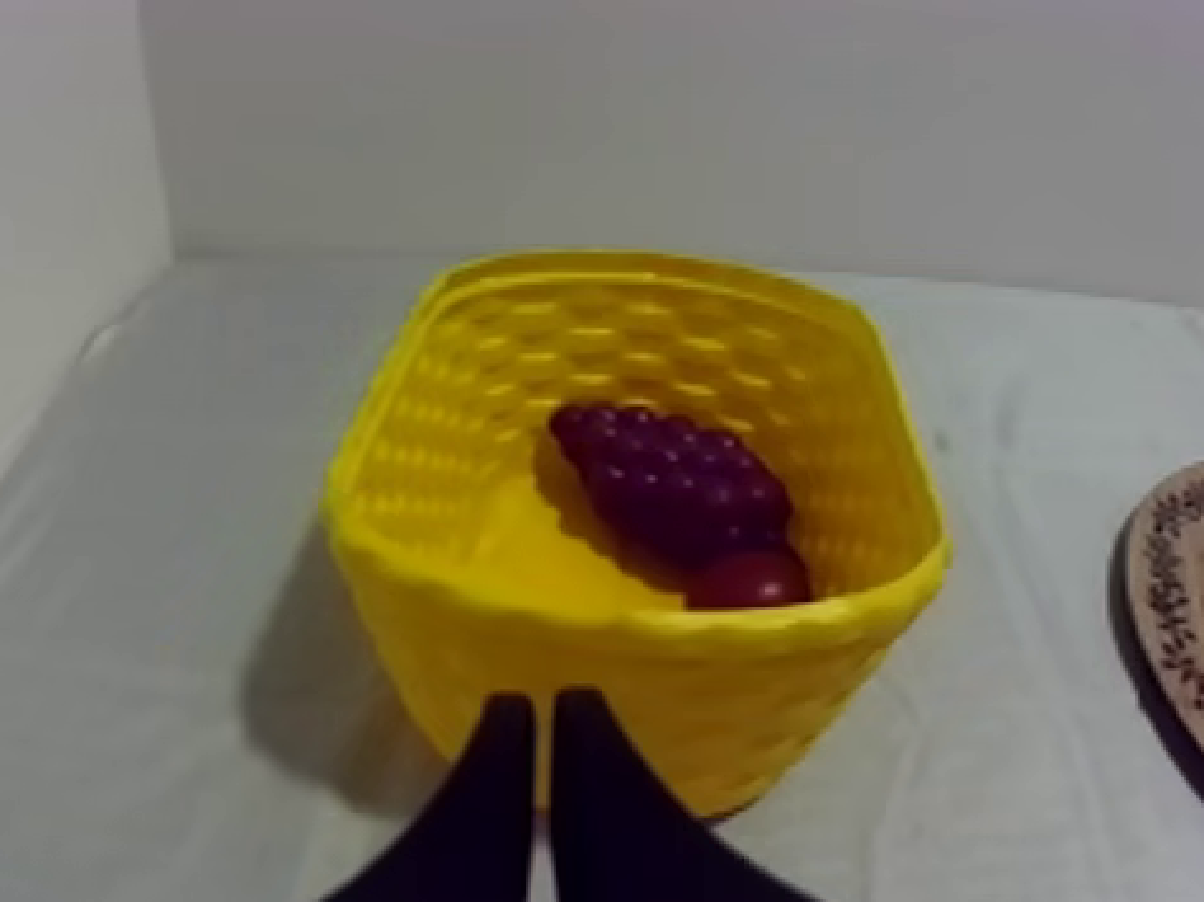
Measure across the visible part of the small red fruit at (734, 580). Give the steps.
Physical size ≈ 4.4 cm
Endpoints: (686, 583), (805, 577)
Size in pixels = √((805 - 686)² + (583 - 577)²) = 119 px
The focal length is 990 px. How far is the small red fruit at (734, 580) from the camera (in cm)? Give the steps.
Depth = focal length × physical size / size in pixels = 990 × 4.4 / 119 = 36.6 cm
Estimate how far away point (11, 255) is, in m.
0.493
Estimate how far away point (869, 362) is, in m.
0.355
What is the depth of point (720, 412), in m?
0.436
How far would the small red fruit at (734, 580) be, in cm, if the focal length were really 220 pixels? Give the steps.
Depth = focal length × physical size / size in pixels = 220 × 4.4 / 119 = 8.1 cm
